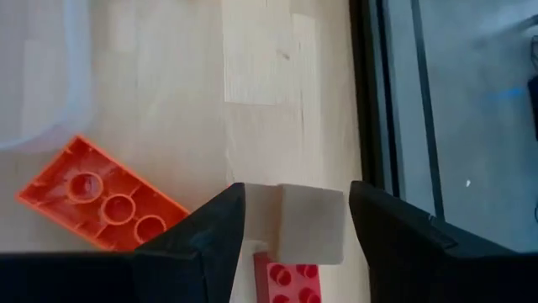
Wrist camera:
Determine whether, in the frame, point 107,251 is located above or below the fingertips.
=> below
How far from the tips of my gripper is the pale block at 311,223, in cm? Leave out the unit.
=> 1.2
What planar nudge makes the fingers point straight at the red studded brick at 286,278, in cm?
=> 0.1 to the left, 5.6 down
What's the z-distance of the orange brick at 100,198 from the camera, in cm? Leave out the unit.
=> 11.1
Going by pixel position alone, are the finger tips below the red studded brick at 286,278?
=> no
